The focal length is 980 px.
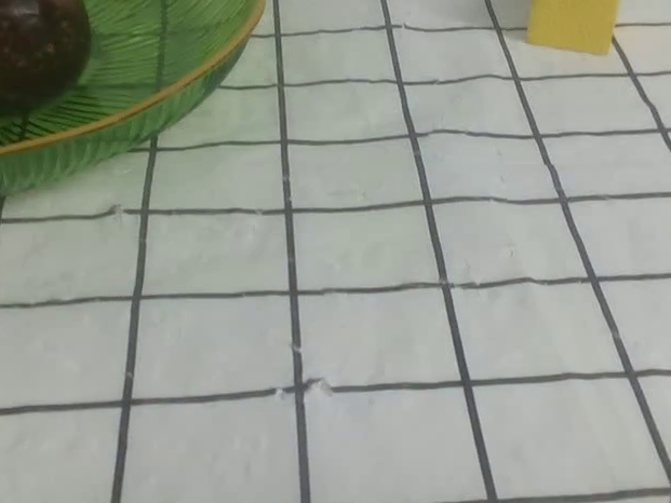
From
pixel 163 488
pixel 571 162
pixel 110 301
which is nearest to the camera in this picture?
pixel 163 488

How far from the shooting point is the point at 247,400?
0.929 ft

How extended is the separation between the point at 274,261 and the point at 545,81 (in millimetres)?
156

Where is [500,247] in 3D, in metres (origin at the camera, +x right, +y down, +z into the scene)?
(0.056, -0.001, 0.333)

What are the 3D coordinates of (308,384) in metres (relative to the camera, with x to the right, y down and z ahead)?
(-0.008, 0.039, 0.287)

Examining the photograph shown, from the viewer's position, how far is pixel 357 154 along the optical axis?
371 millimetres

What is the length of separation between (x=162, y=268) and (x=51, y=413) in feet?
0.214

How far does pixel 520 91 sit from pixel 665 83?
2.44 inches

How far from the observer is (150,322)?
30.6 cm

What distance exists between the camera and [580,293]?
1.041ft

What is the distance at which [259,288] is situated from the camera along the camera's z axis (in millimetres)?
317

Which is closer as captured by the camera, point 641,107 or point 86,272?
point 86,272

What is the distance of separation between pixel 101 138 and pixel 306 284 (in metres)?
0.082

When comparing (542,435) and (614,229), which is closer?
(542,435)

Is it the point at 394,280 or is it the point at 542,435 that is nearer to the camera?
the point at 542,435

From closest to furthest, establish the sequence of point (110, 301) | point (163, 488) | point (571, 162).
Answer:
point (163, 488)
point (110, 301)
point (571, 162)

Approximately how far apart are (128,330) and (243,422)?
5.2 cm

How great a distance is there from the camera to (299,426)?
27.7cm

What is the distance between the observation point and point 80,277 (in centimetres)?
32.1

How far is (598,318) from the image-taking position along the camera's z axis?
0.308 meters

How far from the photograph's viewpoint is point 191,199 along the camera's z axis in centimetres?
35.1

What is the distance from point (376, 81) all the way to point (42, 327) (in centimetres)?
17.8

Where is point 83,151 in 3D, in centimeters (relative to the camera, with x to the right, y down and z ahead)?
(-8.2, -3.3, 32.4)
